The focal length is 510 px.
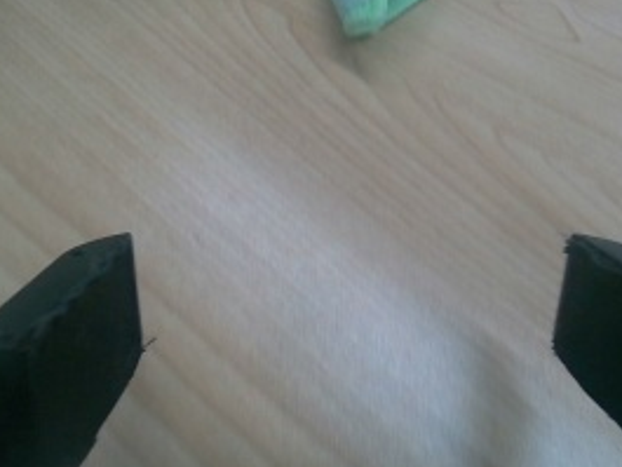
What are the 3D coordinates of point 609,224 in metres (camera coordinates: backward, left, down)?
(-0.139, -0.081, -0.003)

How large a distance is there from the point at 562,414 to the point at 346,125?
0.321 feet

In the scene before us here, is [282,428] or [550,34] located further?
[550,34]

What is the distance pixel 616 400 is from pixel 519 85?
0.367ft

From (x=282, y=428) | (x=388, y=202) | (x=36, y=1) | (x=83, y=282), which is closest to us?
(x=83, y=282)

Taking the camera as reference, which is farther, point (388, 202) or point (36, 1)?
point (36, 1)

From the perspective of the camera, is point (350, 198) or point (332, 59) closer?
point (350, 198)

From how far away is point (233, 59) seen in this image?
175 millimetres

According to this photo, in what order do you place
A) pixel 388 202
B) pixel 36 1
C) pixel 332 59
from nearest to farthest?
pixel 388 202
pixel 332 59
pixel 36 1

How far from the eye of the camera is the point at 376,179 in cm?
14.9

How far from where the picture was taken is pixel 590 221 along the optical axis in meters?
0.140

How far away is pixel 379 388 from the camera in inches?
4.81

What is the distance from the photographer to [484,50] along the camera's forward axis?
17.1 centimetres

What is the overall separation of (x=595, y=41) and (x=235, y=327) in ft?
0.491

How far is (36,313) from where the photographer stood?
66 mm

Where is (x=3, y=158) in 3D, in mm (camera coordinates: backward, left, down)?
(-160, 98, -24)

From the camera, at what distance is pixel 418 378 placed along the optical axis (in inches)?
4.84

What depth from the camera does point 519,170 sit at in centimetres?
14.9

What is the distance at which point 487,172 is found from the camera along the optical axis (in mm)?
149

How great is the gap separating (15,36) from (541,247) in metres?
0.195

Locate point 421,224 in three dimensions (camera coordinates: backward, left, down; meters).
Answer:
(-0.142, -0.030, -0.003)

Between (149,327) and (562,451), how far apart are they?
103 mm

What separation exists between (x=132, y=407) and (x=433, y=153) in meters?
0.108
